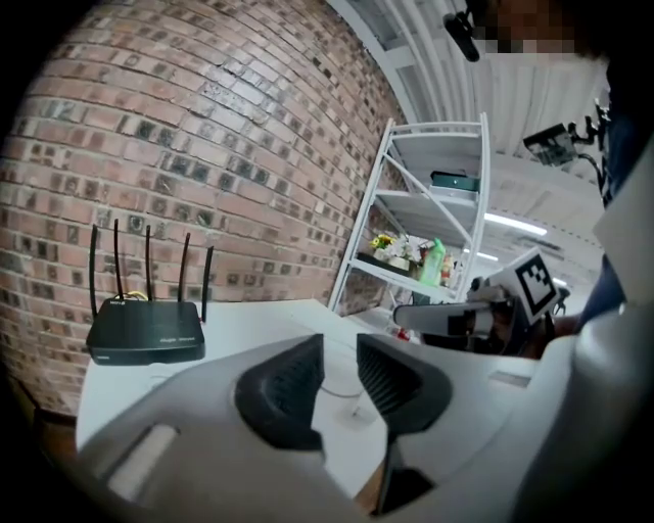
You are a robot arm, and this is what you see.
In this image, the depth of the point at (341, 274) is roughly 83.1 cm.
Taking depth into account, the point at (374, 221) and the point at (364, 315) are 73.3 cm apart.
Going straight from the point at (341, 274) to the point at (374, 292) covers 69.2 cm.
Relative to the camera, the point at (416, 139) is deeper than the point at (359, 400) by 44.4 cm.
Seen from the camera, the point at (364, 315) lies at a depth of 118.5 cm.
